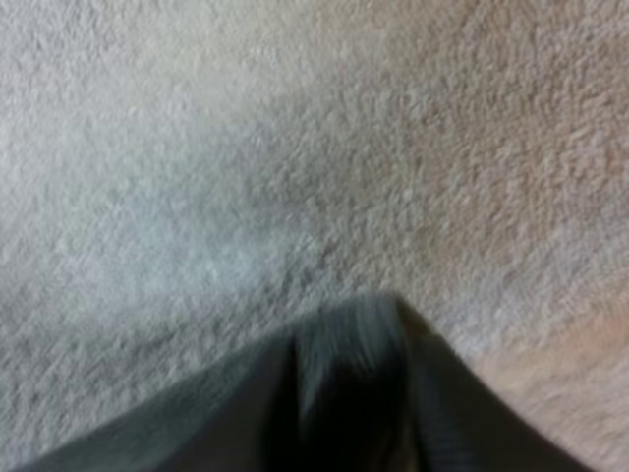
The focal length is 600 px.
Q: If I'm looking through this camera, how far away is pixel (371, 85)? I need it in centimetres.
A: 20.7 centimetres
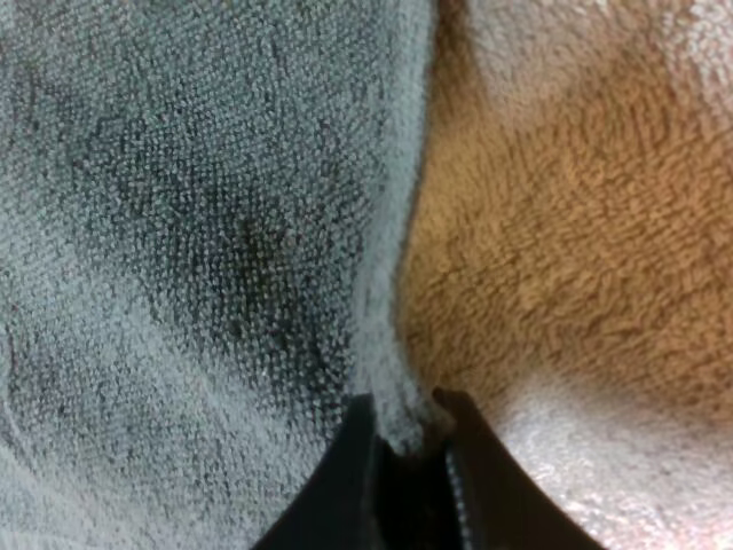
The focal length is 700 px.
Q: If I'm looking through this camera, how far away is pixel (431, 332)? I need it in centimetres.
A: 15.6 centimetres
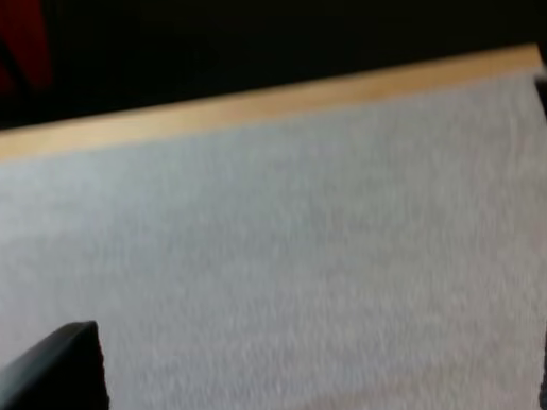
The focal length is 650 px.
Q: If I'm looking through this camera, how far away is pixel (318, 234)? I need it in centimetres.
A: 64.2 centimetres
